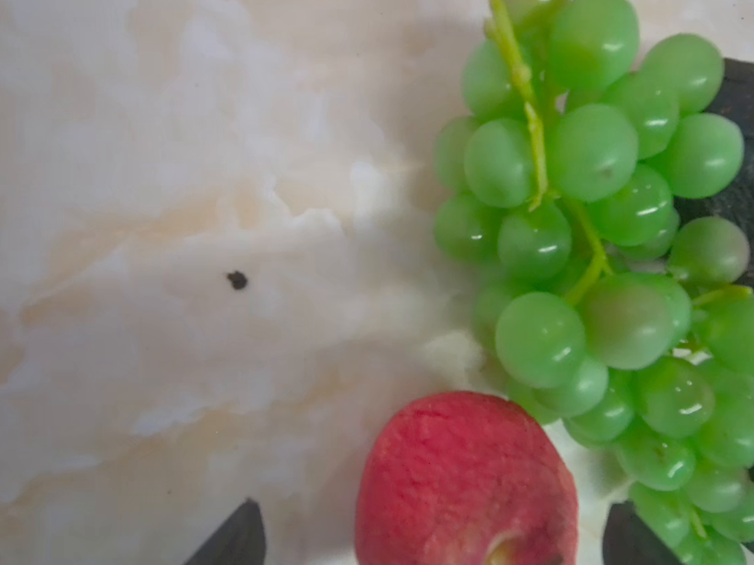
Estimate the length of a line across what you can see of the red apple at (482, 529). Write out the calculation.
Physical size ≈ 4.9 cm
Opposite edges: (356, 516), (576, 539)
Size in the image = √((576 − 356)² + (539 − 516)²) = 221 px
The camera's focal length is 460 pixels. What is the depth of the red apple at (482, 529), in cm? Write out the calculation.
Depth = focal length × physical size ÷ size in the image = 460 × 4.9 ÷ 221 = 10.2 cm
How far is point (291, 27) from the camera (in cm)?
12.8
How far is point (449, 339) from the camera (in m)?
0.142
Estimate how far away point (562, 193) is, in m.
0.096
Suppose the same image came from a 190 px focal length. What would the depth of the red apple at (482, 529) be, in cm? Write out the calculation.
Depth = focal length × physical size ÷ size in the image = 190 × 4.9 ÷ 221 = 4.2 cm
